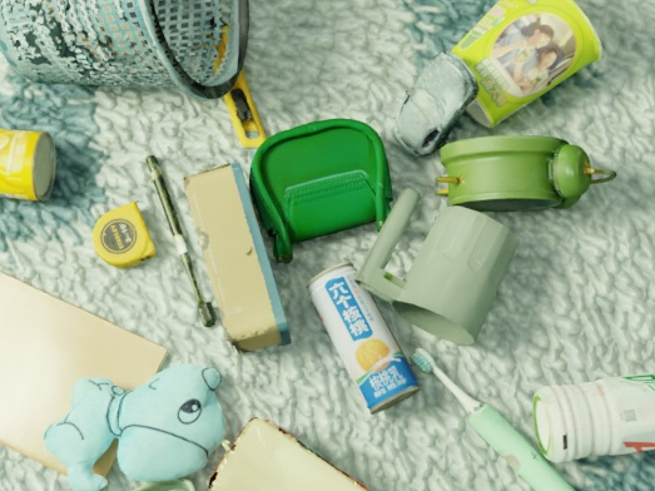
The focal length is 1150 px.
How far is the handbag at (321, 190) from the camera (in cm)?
108.6
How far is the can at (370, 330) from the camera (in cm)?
105.6
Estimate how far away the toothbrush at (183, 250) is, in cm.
111.9
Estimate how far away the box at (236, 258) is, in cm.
106.9
